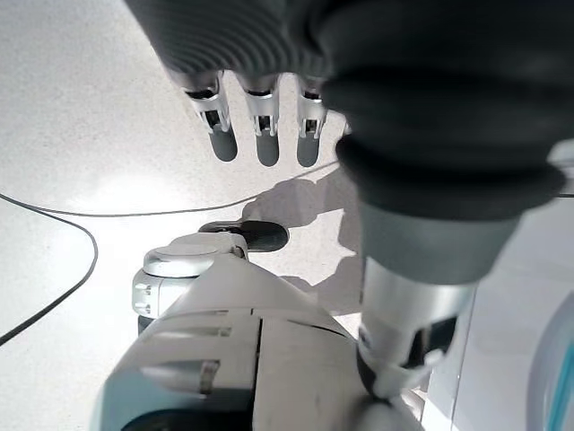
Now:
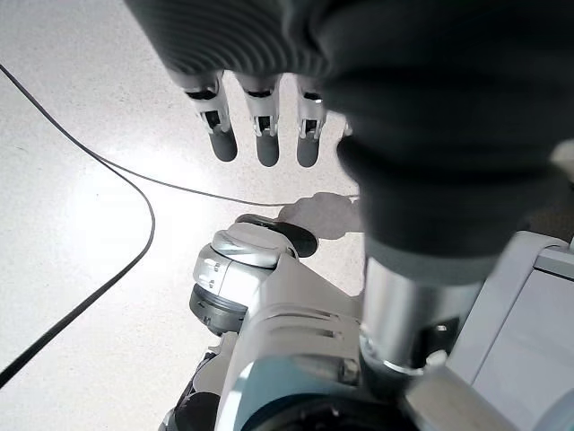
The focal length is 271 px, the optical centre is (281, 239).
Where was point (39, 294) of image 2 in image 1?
[26, 361]
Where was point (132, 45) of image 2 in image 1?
[40, 87]
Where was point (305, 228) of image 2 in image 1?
[272, 221]
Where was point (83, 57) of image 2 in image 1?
out of view
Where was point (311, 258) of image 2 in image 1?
[284, 249]
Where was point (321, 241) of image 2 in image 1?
[292, 230]
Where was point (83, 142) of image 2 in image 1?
[22, 198]
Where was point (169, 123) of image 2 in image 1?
[102, 154]
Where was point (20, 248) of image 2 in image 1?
out of view
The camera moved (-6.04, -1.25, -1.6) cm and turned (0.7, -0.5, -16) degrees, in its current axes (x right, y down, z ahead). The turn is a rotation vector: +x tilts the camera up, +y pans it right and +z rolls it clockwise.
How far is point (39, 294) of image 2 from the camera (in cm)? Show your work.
Match in image 1: (26, 361)
Lens distortion: small
Corrected for the turn = (26, 361) rotated by (-0.7, 0.5, 16) degrees = (5, 289)
Disparity in x = 5 - 39 = -34 px
Pixels from centre = 5 - 281 = -276 px
Depth = (focal length * move right - pixels from centre * move ahead) / disparity = (271 * (-6.04) - (-276) * (-1.6)) / (-34) = (-1636.84 - 441.6) / (-34) = -2078.44 / (-34) = 61.1 cm
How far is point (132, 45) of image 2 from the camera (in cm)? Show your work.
Match in image 1: (40, 87)
Lens distortion: small
Corrected for the turn = (40, 87) rotated by (-0.7, 0.5, 16) degrees = (96, 33)
Disparity in x = 96 - 132 = -36 px
Pixels from centre = 96 - 281 = -185 px
Depth = (focal length * move right - pixels from centre * move ahead) / disparity = (271 * (-6.04) - (-185) * (-1.6)) / (-36) = (-1636.84 - 296) / (-36) = -1932.84 / (-36) = 53.7 cm
